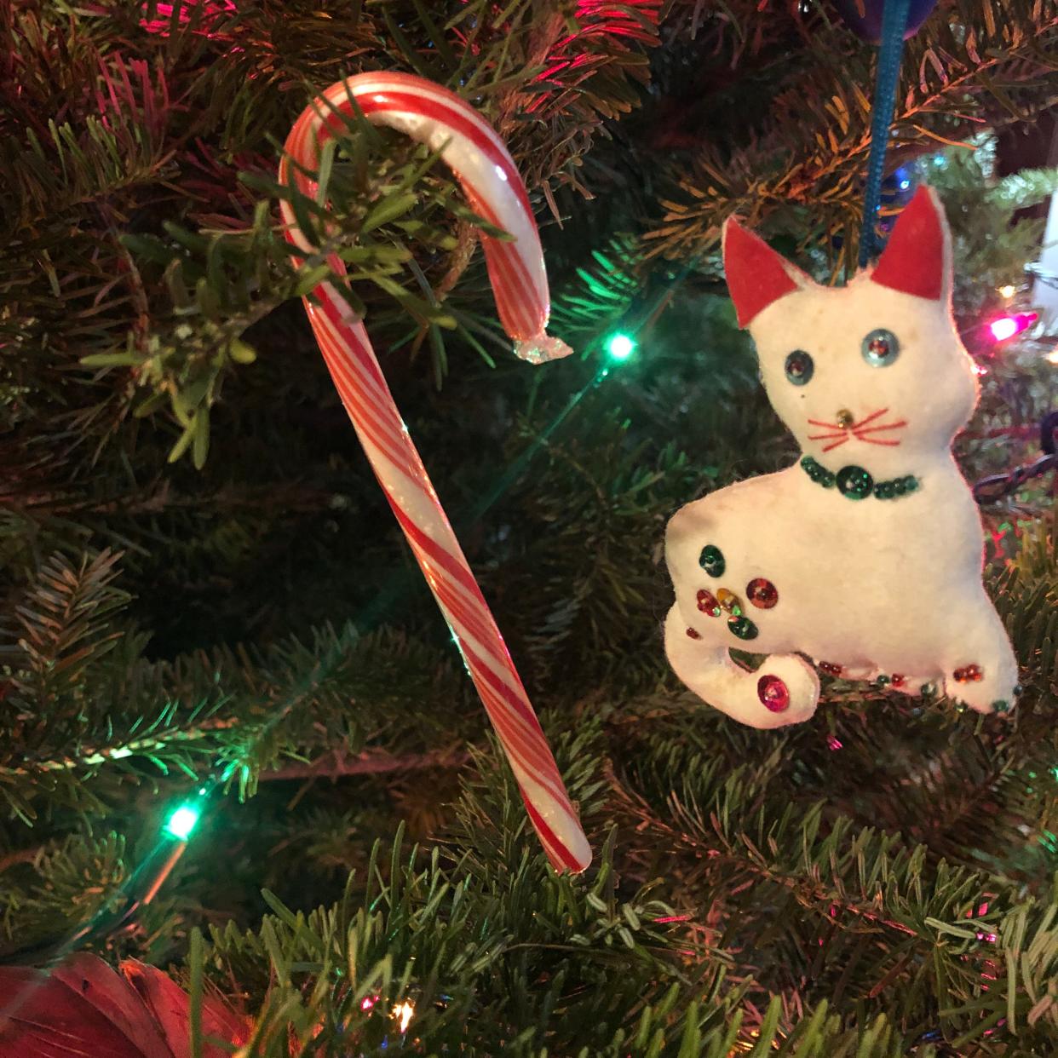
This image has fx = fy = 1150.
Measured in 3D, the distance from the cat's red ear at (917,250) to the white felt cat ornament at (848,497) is 46 millimetres.
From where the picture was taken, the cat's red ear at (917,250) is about 193 millimetres away.
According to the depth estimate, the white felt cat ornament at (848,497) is 212 millimetres from the camera.
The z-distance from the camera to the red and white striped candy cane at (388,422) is 211 millimetres.
